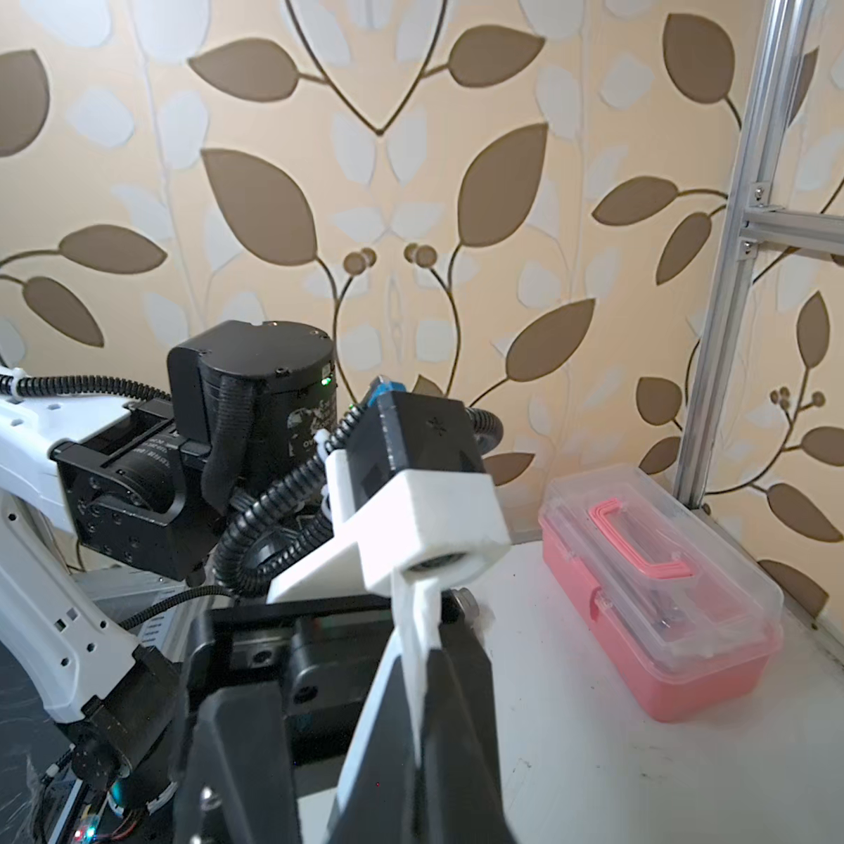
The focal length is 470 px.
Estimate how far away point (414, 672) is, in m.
0.086
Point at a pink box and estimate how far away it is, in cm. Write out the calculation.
Pixel: (664, 584)
Opposite edges: (589, 627), (722, 538)
Size in the image = sqrt((722 - 589)^2 + (627 - 538)^2) = 160 px
True size: about 17.8 cm
Distance from the camera = focal length * true size / size in the image = 470 * 17.8 / 160 = 52.3 cm
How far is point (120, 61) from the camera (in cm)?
48.8
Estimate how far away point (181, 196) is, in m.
0.546
